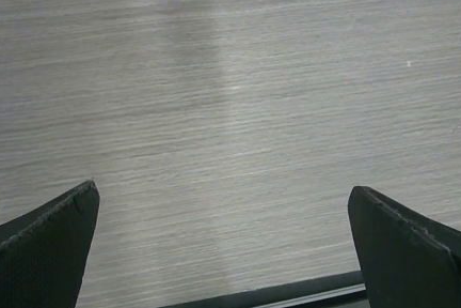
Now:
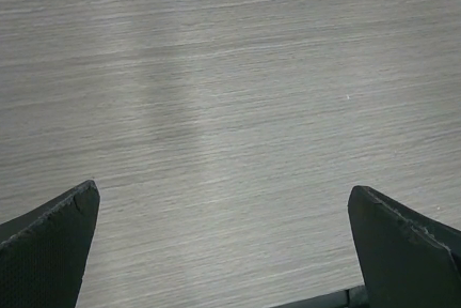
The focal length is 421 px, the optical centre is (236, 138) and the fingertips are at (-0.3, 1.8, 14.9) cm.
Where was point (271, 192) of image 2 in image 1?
[314, 166]
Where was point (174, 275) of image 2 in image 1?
[205, 246]
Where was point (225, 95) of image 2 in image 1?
[270, 58]
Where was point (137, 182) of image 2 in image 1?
[169, 151]
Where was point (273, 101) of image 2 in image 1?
[324, 66]
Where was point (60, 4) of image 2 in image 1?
out of view
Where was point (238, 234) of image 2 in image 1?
[275, 208]
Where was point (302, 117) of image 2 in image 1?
[354, 85]
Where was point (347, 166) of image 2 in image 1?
[398, 140]
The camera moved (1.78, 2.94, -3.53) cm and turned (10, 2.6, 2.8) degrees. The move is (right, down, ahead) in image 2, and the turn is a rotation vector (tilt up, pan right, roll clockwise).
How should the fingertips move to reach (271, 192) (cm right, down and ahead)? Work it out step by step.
In image 1: (314, 166)
Lens distortion: small
Without the rotation = (314, 166) rotated by (-10, -2.6, -2.8) degrees = (299, 237)
Disparity in y = 237 - 192 = 45 px
Pixels from centre = 237 - 138 = 99 px
Depth = (focal length * move down - pixels from centre * move ahead) / disparity = (421 * 2.94 - 99 * (-3.53)) / 45 = (1237.74 - (-349.47)) / 45 = 1587.21 / 45 = 35.3 cm
Right of the camera = (x - centre x) * depth / focal length = (271 - 236) * 35.3 / 421 = 2.9 cm
Down from the camera = (y - centre y) * depth / focal length = (192 - 138) * 35.3 / 421 = 4.5 cm
From the fingertips = (right, down, depth) - fingertips = (2.9, 4.5, 35.3) - (-0.3, 1.8, 14.9) = (3.2, 2.7, 20.4) cm
Is that point where the fingertips would close? no
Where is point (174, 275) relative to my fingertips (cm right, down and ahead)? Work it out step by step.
In image 1: (205, 246)
Lens distortion: small
Without the rotation = (205, 246) rotated by (-10, -2.6, -2.8) degrees = (191, 332)
Disparity in y = 332 - 275 = 57 px
Pixels from centre = 332 - 138 = 194 px
Depth = (focal length * move down - pixels from centre * move ahead) / disparity = (421 * 2.94 - 194 * (-3.53)) / 57 = (1237.74 - (-684.82)) / 57 = 1922.56 / 57 = 33.7 cm
Right of the camera = (x - centre x) * depth / focal length = (174 - 236) * 33.7 / 421 = -5.0 cm
Down from the camera = (y - centre y) * depth / focal length = (275 - 138) * 33.7 / 421 = 11.0 cm
From the fingertips = (right, down, depth) - fingertips = (-5.0, 11.0, 33.7) - (-0.3, 1.8, 14.9) = (-4.7, 9.2, 18.8) cm
Is that point where the fingertips would close? no
